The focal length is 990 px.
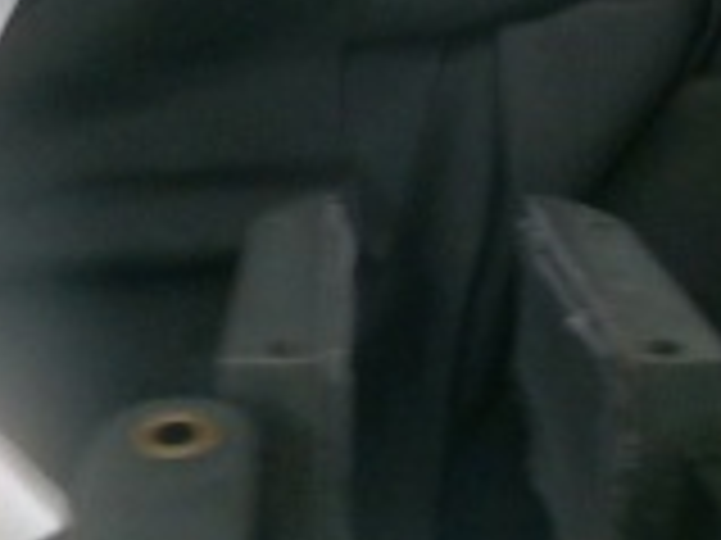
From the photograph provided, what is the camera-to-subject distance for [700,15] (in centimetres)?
15.6

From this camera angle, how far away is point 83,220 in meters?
0.133

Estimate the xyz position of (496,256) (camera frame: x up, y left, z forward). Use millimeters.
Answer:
(2, -17, 125)

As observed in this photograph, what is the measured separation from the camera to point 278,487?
0.240 feet

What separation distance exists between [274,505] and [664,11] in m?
0.112

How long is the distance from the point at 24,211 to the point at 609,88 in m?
0.084

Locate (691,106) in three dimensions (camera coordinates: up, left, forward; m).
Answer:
(0.024, -0.048, 0.142)

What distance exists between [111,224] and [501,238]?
0.052 metres

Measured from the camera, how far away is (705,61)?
0.507 ft

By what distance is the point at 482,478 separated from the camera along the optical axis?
0.111m

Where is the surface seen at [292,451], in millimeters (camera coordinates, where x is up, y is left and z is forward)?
(-13, 5, 73)

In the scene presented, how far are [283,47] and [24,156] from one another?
4.0cm

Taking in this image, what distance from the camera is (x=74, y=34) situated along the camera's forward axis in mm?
138

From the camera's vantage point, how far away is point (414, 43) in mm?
147

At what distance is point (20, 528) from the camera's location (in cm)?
12.4

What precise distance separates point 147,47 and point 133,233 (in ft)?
0.092

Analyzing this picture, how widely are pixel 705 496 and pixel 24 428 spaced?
0.086 meters

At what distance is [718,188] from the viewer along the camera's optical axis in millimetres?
131
